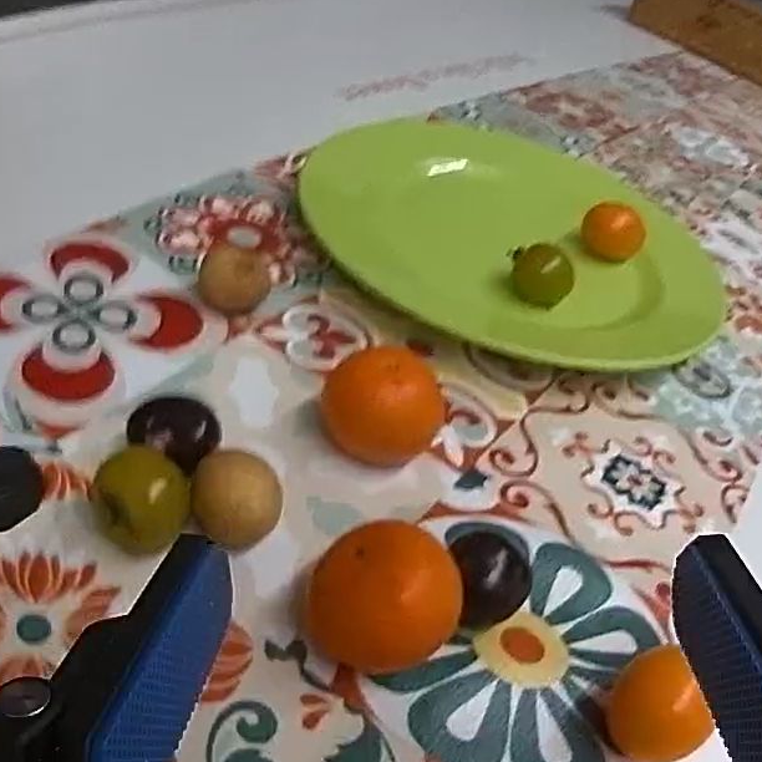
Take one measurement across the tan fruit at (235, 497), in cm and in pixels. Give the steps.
Actual size ≈ 2.7 cm
Opposite edges: (200, 462), (269, 531)
Size in the image = √((269 - 200)² + (531 - 462)²) = 98 px
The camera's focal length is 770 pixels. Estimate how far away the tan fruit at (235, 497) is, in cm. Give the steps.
Distance from the camera = focal length · actual size / size in the image = 770 · 2.7 / 98 = 21.2 cm
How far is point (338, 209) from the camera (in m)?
0.35
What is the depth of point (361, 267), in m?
0.30
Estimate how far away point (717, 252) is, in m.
0.47
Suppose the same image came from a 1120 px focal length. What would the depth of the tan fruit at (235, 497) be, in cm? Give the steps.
Distance from the camera = focal length · actual size / size in the image = 1120 · 2.7 / 98 = 30.9 cm
